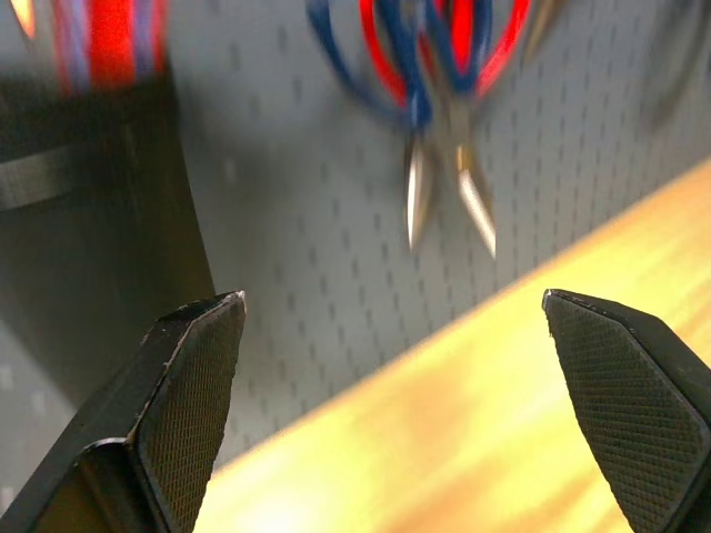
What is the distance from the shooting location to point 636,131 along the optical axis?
383mm

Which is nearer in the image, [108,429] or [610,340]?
[108,429]

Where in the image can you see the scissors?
(443, 123)

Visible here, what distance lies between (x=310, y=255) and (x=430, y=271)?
112mm

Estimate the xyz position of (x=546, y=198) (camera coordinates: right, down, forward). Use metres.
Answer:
(0.165, -0.063, 0.371)

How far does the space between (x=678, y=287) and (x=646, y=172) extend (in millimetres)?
135

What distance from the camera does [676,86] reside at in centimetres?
37.8

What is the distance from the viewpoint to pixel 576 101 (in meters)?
0.327

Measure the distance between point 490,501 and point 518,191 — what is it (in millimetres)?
226

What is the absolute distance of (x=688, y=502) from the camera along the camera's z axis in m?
0.060

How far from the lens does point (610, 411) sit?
0.259ft

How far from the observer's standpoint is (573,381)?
0.310 ft

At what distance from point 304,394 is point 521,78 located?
28.3cm

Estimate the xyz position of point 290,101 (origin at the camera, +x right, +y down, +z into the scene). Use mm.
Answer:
(-32, -90, 229)

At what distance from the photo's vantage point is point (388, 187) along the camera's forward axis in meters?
0.281

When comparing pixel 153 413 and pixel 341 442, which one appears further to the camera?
pixel 341 442

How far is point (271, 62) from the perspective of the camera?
217 mm

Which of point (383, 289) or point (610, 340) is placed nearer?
point (610, 340)
